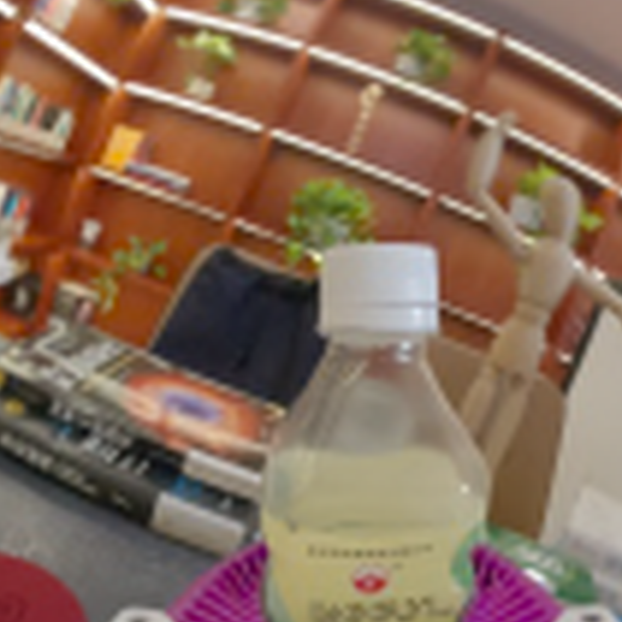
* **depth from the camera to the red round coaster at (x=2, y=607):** 187 millimetres.
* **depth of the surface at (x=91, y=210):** 2495 millimetres.
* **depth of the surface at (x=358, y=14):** 2299 millimetres.
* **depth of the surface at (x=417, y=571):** 99 millimetres.
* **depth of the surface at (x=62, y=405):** 347 millimetres.
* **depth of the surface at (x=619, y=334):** 1111 millimetres.
